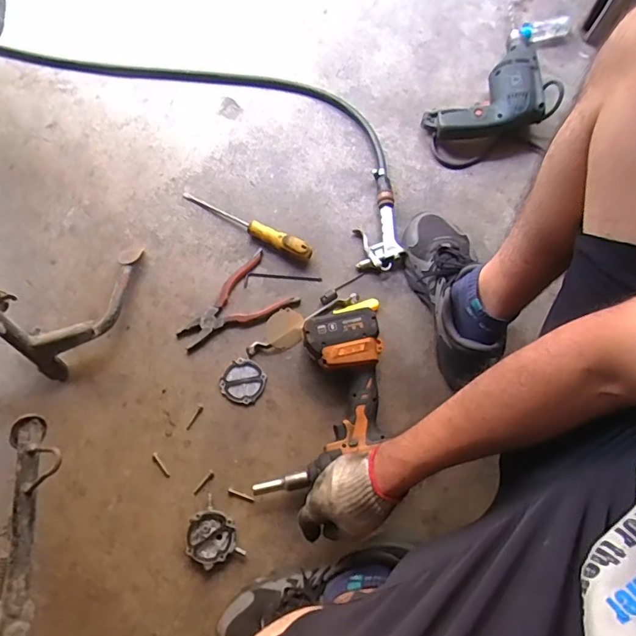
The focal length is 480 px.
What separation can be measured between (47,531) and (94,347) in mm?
269

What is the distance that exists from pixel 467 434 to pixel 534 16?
98.3 cm

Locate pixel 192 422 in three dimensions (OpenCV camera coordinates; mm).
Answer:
(-188, 157, 714)

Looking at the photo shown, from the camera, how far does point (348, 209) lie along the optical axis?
2.746ft

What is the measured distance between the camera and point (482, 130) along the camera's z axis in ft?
2.765

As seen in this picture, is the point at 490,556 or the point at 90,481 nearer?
the point at 490,556

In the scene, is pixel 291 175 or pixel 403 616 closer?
pixel 403 616

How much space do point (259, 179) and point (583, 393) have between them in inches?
25.38

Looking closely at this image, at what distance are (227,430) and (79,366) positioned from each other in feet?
0.855

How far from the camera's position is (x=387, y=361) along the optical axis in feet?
2.434

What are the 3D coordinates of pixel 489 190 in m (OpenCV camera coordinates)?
(0.308, -0.229, 0.854)

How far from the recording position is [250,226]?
31.47 inches

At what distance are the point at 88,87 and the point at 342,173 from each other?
52.3cm

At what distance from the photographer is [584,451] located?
16.38 inches

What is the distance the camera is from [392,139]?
891mm

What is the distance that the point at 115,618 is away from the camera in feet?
2.105

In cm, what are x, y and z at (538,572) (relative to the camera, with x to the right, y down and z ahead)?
(14.8, 17.1, 32.1)

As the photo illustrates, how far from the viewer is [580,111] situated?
0.413 meters

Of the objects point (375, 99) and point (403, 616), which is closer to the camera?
point (403, 616)

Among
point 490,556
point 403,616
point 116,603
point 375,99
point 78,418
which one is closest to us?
point 403,616

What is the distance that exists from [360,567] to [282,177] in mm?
636

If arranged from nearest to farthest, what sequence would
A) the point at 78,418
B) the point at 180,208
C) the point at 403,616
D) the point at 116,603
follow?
the point at 403,616 < the point at 116,603 < the point at 78,418 < the point at 180,208

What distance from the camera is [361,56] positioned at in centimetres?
97.0
